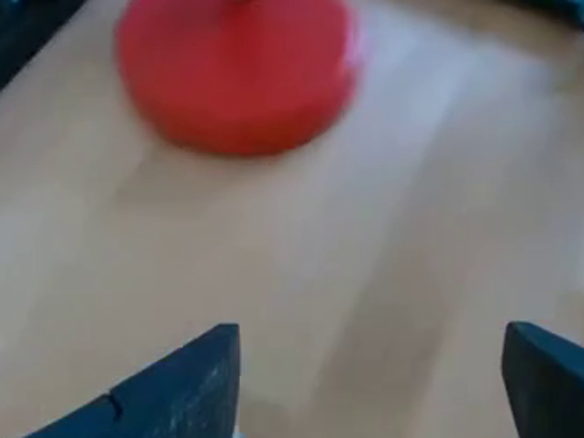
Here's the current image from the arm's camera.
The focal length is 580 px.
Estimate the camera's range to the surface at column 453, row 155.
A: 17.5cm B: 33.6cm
B
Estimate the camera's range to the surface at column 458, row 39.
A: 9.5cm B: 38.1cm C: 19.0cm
B
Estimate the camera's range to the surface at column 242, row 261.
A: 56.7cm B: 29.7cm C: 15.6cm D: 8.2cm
B
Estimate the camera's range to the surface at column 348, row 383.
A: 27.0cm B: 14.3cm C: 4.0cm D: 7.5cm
A
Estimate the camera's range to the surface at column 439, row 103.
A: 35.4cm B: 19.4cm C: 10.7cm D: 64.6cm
A
